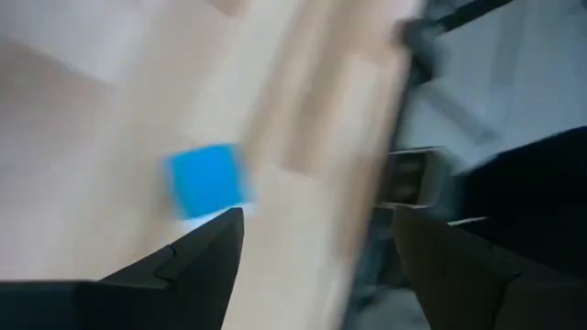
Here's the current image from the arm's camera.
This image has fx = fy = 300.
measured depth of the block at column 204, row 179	14.5 cm
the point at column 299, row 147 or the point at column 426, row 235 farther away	The point at column 299, row 147
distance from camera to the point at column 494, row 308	6.0 cm
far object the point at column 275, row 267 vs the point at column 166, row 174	The point at column 275, row 267
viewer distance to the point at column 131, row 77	16.4 cm
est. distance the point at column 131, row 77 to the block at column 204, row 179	7.5 cm
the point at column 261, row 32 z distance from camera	20.3 cm
